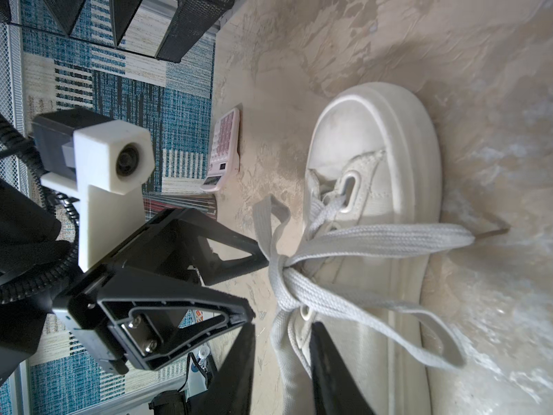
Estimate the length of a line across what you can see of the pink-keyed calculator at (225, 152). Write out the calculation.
Real size: about 14.1 cm
Edge pixels: (216, 190), (236, 108)
Size in the image = sqrt((236 - 216)^2 + (190 - 108)^2) = 84 px
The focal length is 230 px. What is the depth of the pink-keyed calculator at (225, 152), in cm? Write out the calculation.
Depth = focal length * real size / size in the image = 230 * 14.1 / 84 = 38.6 cm
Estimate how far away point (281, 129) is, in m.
0.30
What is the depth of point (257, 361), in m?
0.37
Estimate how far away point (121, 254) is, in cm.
15.2
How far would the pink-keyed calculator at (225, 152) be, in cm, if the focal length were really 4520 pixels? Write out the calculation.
Depth = focal length * real size / size in the image = 4520 * 14.1 / 84 = 758.7 cm
